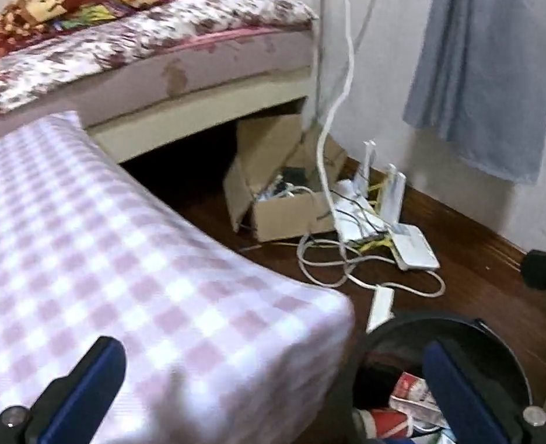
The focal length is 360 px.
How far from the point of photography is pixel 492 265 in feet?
2.56

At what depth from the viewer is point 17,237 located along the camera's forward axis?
0.764ft

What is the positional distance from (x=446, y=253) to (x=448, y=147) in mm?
264

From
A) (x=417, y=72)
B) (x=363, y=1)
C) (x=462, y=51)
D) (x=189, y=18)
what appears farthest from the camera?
(x=363, y=1)

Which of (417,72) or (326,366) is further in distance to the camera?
(417,72)

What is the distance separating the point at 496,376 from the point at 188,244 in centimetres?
42.0

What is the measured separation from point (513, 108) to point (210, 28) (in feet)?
2.05

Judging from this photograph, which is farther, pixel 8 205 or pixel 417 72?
pixel 417 72

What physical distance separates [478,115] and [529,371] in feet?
1.69

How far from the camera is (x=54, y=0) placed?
3.109 feet

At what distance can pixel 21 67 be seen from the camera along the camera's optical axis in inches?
19.10

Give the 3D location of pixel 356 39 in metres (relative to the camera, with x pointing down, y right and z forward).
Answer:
(-0.485, 0.219, 0.843)

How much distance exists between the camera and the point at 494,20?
1.438 ft

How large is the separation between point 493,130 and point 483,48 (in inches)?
5.65

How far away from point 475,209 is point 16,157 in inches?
36.95

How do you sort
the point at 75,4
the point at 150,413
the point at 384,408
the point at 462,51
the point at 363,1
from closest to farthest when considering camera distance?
1. the point at 150,413
2. the point at 384,408
3. the point at 462,51
4. the point at 363,1
5. the point at 75,4

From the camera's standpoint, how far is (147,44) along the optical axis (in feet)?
1.99

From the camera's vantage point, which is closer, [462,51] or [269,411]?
[269,411]

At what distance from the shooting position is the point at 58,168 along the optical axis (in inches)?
12.44

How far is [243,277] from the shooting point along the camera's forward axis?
0.21 metres

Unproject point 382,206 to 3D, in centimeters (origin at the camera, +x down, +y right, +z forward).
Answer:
(-3.9, 27.4, 86.9)

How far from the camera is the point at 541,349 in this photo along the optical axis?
1.904 ft

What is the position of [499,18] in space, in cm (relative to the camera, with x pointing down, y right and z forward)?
(-33.7, 36.9, 42.8)
